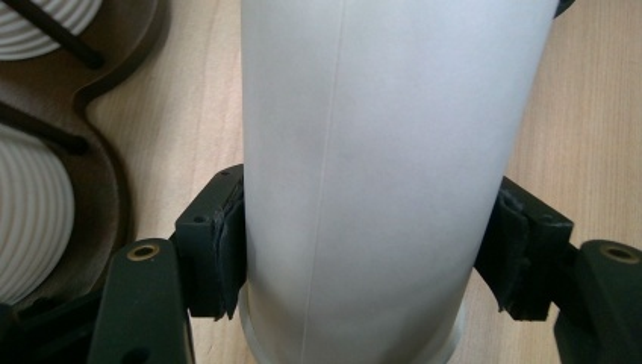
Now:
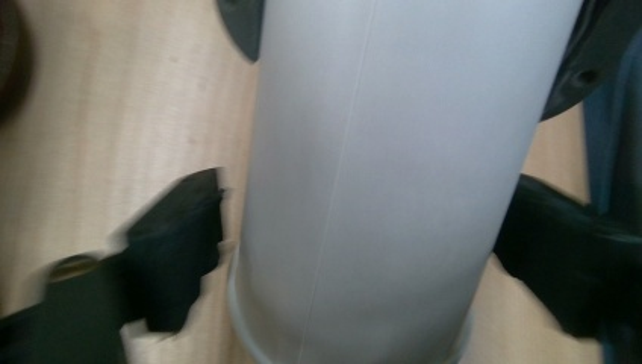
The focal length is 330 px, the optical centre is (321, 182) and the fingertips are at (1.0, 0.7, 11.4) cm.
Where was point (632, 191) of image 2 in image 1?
out of view
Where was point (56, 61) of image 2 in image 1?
[187, 14]
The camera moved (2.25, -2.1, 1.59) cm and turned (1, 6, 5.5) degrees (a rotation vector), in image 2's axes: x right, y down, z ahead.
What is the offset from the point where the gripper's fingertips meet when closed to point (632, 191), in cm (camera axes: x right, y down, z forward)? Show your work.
In image 1: out of view, so can't triangulate
Depth by eye ~ 16.8 cm
Right of the camera ~ 16.0 cm
Down from the camera ~ 0.5 cm
From the fingertips = (right, down, depth) - fingertips = (16.0, 0.5, 16.8) - (1.0, 0.7, 11.4) = (15.0, -0.2, 5.4) cm
Is that point where the fingertips would close? no
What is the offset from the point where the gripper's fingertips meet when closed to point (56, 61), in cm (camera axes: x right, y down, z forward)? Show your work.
In image 1: (187, 14)
Lens distortion: small
Without the rotation = (187, 14) rotated by (-1, -6, -5.5) degrees = (130, 28)
Shift in x = 130 - 56 = 74 px
Pixels from centre = 130 - 321 = -191 px
Depth = (focal length * move right - pixels from centre * move ahead) / shift = (330 * 2.25 - (-191) * 1.59) / 74 = (742.5 - (-303.69)) / 74 = 1046.19 / 74 = 14.1 cm
Right of the camera = (x - centre x) * depth / focal length = (56 - 321) * 14.1 / 330 = -11.3 cm
Down from the camera = (y - centre y) * depth / focal length = (61 - 182) * 14.1 / 330 = -5.2 cm
From the fingertips = (right, down, depth) - fingertips = (-11.3, -5.2, 14.1) - (1.0, 0.7, 11.4) = (-12.3, -5.9, 2.7) cm
Is that point where the fingertips would close? no
